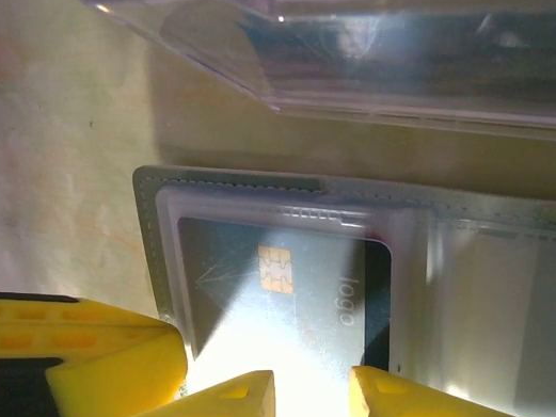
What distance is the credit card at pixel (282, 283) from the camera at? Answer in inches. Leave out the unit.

3.7

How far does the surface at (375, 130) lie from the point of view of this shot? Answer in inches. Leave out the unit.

3.3

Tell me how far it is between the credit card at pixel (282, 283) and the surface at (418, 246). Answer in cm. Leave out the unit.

3.2

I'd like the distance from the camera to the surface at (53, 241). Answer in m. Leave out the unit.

0.175

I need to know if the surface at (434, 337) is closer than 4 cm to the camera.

No.

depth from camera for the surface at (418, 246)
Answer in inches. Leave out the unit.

3.0

